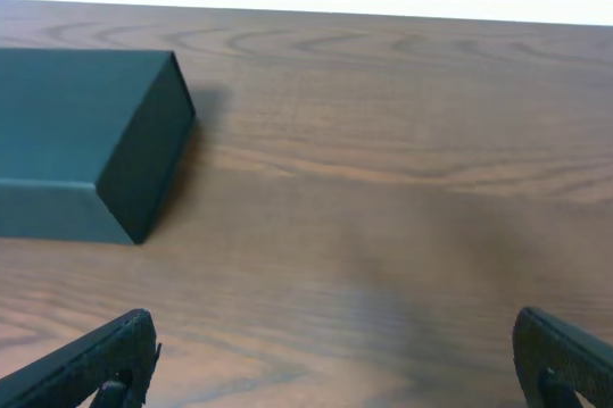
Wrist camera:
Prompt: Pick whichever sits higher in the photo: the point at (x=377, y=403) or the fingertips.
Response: The fingertips.

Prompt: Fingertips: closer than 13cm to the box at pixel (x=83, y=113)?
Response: No.

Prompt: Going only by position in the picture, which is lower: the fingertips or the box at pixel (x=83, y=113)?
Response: The fingertips.

